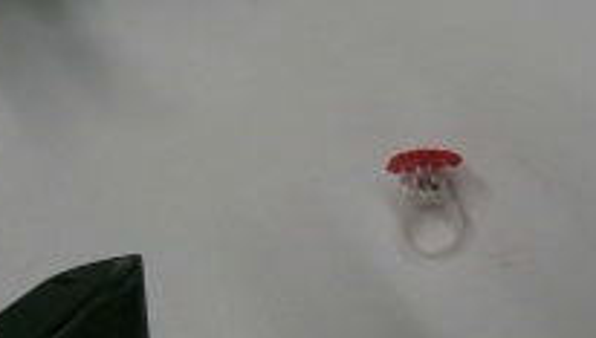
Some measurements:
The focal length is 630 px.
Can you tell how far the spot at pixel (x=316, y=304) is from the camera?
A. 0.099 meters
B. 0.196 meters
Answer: B. 0.196 meters
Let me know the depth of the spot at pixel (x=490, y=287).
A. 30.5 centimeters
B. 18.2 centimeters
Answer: B. 18.2 centimeters
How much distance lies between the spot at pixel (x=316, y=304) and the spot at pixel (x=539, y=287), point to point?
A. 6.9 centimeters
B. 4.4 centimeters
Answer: A. 6.9 centimeters
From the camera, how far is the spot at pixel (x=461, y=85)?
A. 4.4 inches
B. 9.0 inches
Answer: B. 9.0 inches
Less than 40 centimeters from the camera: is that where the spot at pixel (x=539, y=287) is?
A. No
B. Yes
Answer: B. Yes
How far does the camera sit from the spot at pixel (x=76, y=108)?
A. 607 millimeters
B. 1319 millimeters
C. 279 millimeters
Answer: C. 279 millimeters
